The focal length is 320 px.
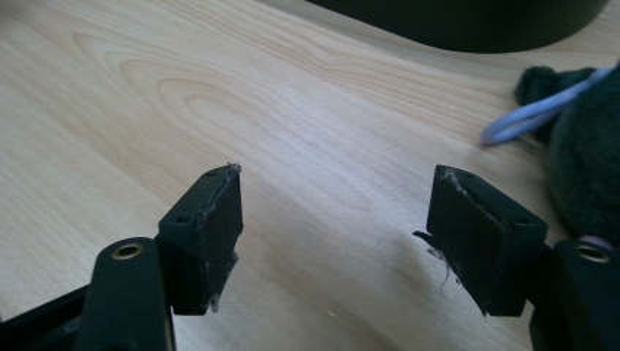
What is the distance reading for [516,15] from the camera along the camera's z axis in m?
0.140

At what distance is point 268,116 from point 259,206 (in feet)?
0.150

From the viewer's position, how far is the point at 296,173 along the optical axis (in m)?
0.134

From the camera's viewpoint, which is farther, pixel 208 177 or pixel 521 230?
pixel 208 177

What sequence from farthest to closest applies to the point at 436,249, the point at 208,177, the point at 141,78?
the point at 141,78
the point at 436,249
the point at 208,177

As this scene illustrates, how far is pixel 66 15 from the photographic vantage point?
0.200 metres

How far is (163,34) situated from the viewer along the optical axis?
0.184 meters

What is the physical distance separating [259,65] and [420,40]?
0.084m

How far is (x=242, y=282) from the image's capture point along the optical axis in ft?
0.373

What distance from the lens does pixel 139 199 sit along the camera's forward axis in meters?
0.133

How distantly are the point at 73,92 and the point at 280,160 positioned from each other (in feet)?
0.398

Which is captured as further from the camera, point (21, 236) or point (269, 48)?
point (269, 48)

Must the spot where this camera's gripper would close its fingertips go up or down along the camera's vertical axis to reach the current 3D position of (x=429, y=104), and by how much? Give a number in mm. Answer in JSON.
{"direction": "up", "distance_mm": 39}

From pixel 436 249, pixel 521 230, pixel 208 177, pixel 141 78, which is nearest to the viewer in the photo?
pixel 521 230

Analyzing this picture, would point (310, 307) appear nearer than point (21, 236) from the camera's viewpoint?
Yes

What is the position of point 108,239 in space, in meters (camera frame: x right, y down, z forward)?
(-0.080, 0.025, 0.126)

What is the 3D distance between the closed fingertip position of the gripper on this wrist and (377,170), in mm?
29

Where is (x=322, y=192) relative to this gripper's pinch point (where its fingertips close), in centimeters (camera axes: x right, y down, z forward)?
(-0.4, 0.0, 1.6)

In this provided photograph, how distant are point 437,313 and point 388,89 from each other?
9.9cm

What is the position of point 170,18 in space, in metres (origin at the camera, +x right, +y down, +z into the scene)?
(-0.084, -0.095, 0.191)

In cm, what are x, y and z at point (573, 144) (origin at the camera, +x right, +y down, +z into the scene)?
(7.9, -0.9, 9.4)

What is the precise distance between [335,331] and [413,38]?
0.473 feet

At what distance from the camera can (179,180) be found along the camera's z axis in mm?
136

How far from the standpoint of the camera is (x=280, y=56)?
168 millimetres

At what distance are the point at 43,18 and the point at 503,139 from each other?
271 mm

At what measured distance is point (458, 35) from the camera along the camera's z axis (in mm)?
153

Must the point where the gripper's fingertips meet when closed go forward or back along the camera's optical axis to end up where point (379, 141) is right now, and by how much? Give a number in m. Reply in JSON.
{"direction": "forward", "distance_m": 0.026}
